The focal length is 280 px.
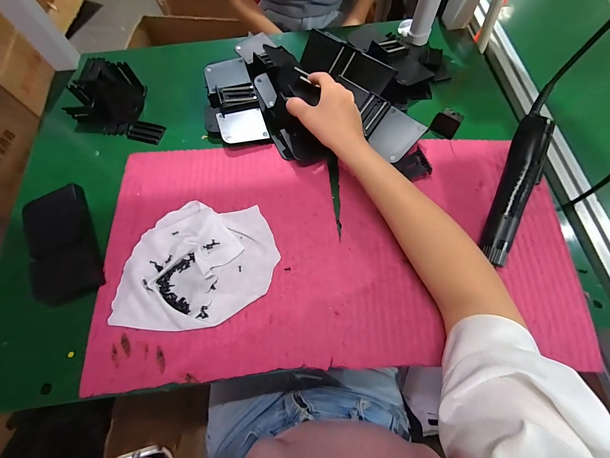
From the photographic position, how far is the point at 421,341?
1.090 feet

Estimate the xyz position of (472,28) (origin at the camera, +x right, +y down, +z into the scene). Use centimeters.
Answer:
(33.1, -39.5, 54.9)

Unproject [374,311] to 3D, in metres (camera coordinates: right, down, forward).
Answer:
(0.087, 0.103, 0.348)

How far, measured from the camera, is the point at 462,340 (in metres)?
0.257

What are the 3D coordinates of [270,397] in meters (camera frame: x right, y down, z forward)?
(-0.060, 0.295, 0.485)

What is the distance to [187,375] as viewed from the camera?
0.321m

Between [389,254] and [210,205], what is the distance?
26.0cm

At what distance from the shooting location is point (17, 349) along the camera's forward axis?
341 millimetres

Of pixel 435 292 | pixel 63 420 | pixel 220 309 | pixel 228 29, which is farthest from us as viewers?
pixel 228 29

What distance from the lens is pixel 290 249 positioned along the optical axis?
0.378 meters

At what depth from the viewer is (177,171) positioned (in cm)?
42.4

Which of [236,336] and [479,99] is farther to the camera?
[479,99]

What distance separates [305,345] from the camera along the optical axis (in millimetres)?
333

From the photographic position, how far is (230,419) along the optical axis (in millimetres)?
493

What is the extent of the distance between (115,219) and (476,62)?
0.666 meters

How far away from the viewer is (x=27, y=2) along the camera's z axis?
1.419ft

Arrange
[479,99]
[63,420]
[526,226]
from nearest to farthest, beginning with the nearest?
1. [526,226]
2. [479,99]
3. [63,420]

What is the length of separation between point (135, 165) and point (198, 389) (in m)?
0.701

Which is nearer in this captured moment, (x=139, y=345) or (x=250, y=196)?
(x=139, y=345)

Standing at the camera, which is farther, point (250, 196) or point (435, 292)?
point (250, 196)

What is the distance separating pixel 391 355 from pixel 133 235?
0.371 metres

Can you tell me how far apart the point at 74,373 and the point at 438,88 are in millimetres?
678

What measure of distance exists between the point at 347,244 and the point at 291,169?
143mm
